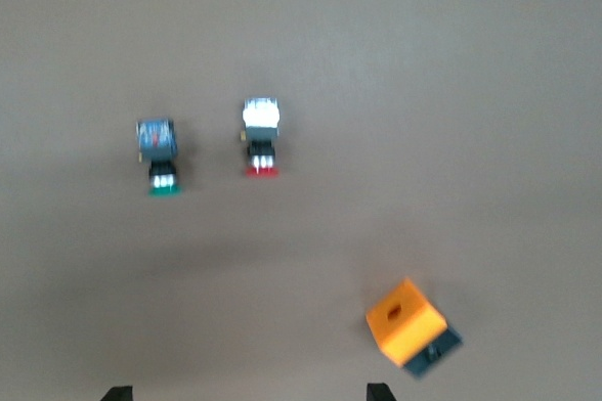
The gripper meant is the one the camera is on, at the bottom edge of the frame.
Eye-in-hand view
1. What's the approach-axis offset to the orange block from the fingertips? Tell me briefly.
Looks like 26.1 cm.
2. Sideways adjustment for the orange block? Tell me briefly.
Should be 15.4 cm right.
